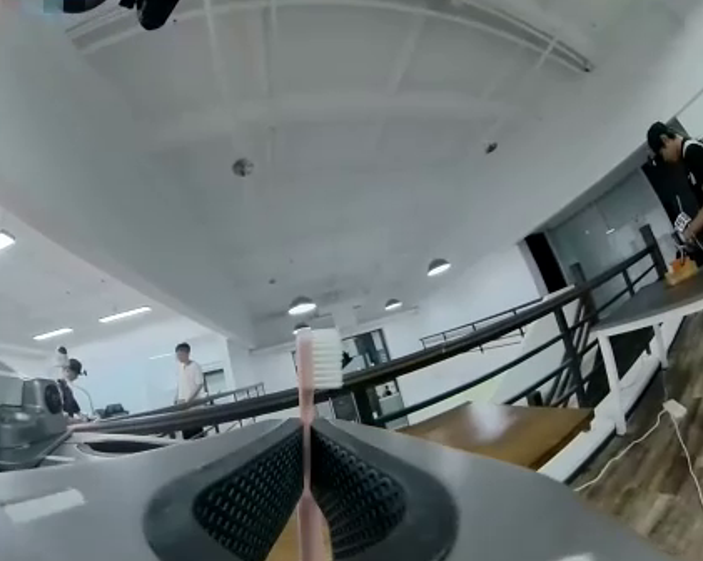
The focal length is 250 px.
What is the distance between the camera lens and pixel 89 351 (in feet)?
12.771

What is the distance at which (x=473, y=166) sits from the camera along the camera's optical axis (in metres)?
4.182

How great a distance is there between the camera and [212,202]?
3002mm

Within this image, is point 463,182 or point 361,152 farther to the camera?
point 463,182

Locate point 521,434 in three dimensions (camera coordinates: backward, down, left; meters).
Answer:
(-0.587, 0.419, -0.490)

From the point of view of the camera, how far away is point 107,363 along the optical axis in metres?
3.938

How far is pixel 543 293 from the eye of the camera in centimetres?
444.4

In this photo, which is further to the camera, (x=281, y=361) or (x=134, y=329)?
(x=281, y=361)

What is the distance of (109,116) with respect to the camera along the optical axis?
1.309 m

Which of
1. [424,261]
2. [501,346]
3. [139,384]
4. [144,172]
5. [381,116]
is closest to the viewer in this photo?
[144,172]

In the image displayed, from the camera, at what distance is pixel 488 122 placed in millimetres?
3301

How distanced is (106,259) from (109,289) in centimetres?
374.4

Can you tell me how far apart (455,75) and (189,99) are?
112.18 inches

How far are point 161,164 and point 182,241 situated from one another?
100.3cm

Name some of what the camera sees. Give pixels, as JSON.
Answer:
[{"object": "pink toothbrush", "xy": [306, 501]}]

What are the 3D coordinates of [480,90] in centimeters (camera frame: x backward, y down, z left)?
(-272.8, -240.9, -172.3)

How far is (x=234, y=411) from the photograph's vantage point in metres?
0.859

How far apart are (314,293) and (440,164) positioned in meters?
4.602
